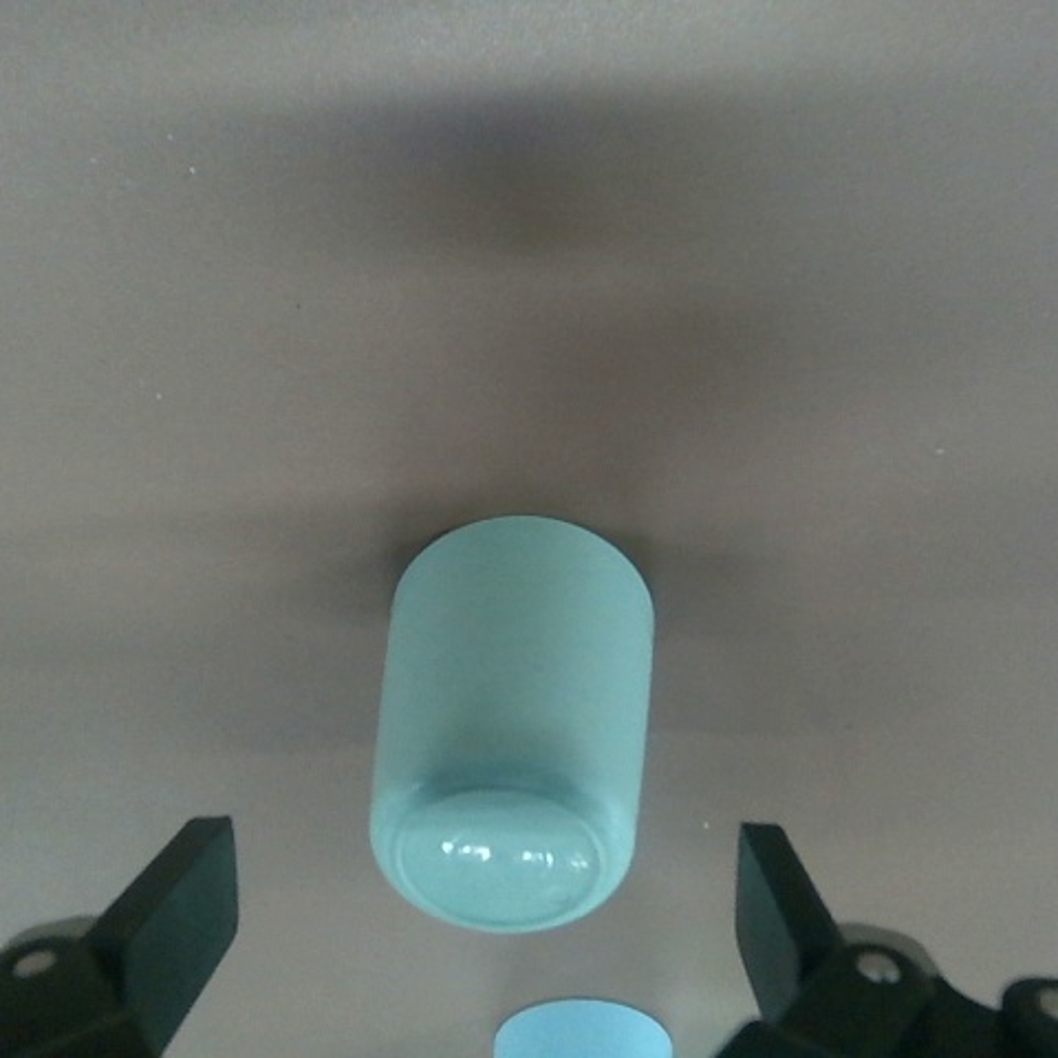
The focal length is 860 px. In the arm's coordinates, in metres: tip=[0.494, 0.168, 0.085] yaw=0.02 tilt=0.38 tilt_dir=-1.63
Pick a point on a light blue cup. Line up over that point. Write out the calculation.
Light blue cup: pixel (514, 695)
Where the gripper would land: (499, 811)
Gap right in the picture ≈ 0.002 m
Gap up in the picture ≈ 0.014 m
Picture right, in the arm's axes = (cos(yaw), sin(yaw)) = (cos(0.02), sin(0.02)) = (1.000, 0.020)
Picture up, in the arm's axes = (-sin(yaw), cos(yaw)) = (-0.020, 1.000)
Move = gap right × picture right + gap up × picture up = 0.002 × (1.000, 0.020) + 0.014 × (-0.020, 1.000) = (0.002, 0.014) m
Target = tip + move = (0.494, 0.168) + (0.002, 0.014) = (0.496, 0.182) m
Distance to move = √(0.002² + 0.014²) = 0.014 m
Lined up to begin with (within 0.02 m)? 0.014 < 0.02, so yes
